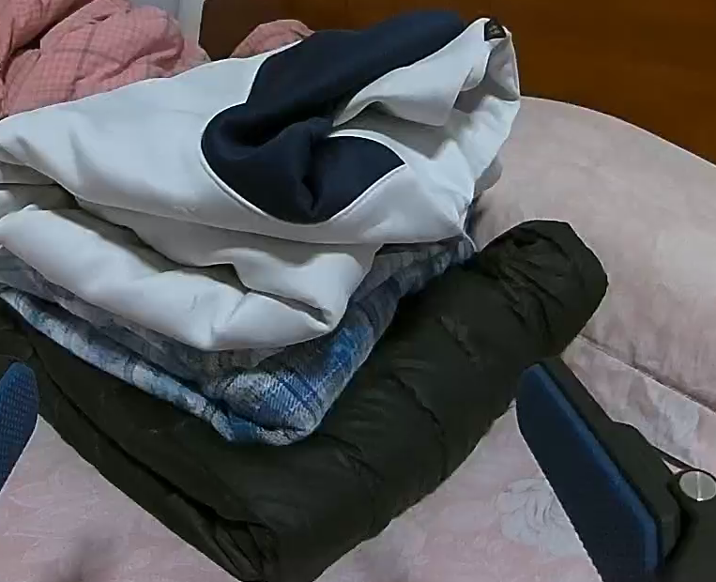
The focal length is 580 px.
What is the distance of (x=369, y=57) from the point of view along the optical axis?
234 millimetres

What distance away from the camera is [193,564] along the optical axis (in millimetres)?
208

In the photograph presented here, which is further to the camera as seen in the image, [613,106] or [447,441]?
[613,106]

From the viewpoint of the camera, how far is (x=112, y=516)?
0.722 ft

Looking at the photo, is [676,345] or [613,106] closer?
[676,345]

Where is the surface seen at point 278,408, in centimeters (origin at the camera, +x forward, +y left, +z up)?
(21.6, 2.9, -4.5)

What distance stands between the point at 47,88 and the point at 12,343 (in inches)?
20.85

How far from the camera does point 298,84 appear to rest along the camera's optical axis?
21.3 centimetres

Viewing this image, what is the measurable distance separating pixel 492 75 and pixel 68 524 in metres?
0.276

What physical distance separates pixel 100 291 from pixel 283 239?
0.083 m

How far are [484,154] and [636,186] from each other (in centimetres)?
19.9

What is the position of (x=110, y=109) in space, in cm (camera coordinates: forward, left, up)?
(22.4, 10.7, 7.7)

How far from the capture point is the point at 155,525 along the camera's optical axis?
8.79 inches

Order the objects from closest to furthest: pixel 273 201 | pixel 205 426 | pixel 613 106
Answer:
pixel 273 201
pixel 205 426
pixel 613 106

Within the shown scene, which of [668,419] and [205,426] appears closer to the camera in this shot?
[205,426]

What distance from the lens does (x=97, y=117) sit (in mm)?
217

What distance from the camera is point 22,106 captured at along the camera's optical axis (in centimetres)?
66.4

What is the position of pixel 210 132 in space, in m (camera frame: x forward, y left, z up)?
(0.189, 0.050, 0.054)

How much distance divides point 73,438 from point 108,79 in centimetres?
59.4

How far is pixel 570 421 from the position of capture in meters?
0.094

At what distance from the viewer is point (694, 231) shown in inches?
13.19

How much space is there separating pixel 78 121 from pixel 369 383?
0.549 ft

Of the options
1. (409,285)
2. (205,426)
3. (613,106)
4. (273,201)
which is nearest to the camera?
(273,201)
